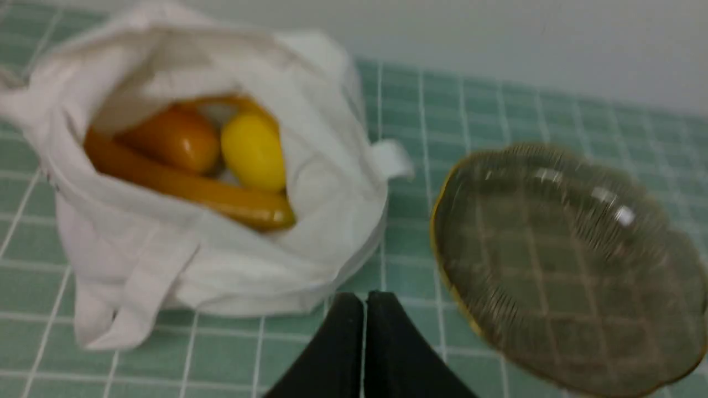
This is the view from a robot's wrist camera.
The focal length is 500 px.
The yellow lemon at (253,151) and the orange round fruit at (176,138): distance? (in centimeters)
6.2 centimetres

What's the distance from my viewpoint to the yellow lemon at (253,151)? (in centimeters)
38.3 centimetres

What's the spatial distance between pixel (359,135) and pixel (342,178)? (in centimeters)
3.3 centimetres

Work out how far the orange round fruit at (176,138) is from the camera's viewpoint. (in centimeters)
38.9 centimetres

